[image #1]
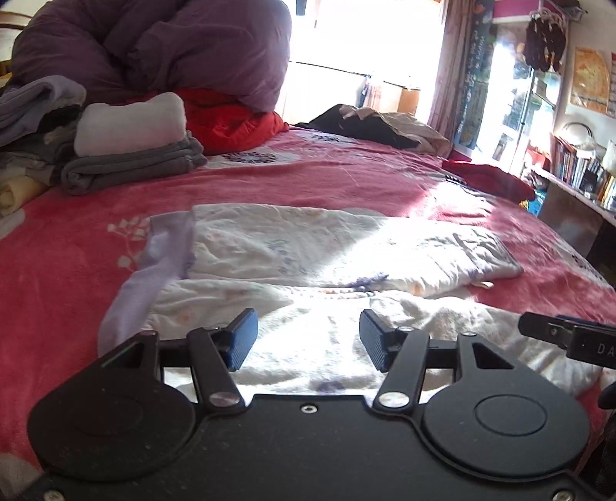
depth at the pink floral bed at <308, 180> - 19 in
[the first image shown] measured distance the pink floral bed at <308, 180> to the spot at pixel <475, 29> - 97 in
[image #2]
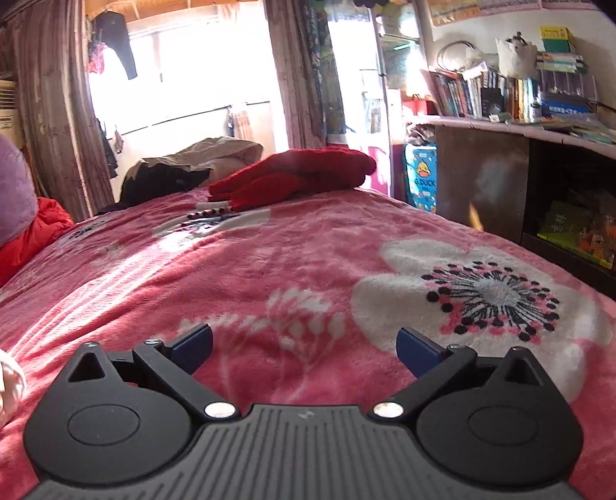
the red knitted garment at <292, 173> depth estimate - 21 in
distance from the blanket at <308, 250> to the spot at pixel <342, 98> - 67 in
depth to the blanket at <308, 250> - 12 in
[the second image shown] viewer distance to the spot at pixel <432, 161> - 47 in
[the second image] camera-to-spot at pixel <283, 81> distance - 69 in
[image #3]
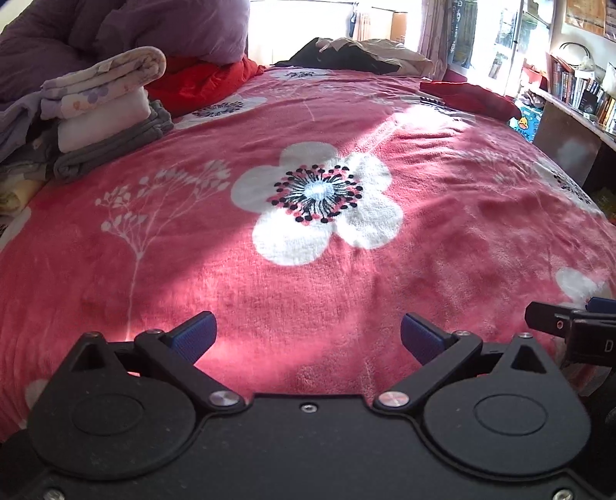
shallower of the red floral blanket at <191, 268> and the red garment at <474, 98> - The red floral blanket
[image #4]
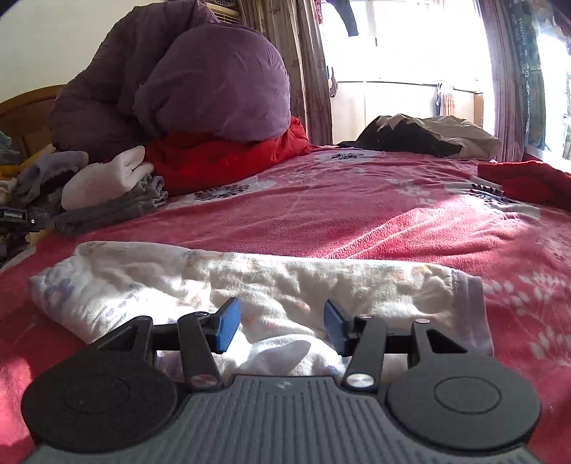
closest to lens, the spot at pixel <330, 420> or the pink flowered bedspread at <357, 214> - The spot at pixel <330, 420>
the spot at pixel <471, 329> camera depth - 5 in
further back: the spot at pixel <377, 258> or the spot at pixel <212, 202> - The spot at pixel <212, 202>
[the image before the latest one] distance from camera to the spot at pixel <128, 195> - 13 in
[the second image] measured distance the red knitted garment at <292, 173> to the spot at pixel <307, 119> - 64 in
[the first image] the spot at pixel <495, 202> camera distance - 26 in
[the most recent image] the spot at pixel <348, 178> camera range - 22 in
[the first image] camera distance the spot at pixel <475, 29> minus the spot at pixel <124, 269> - 53 in
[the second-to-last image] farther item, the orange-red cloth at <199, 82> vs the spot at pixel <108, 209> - The orange-red cloth at <199, 82>
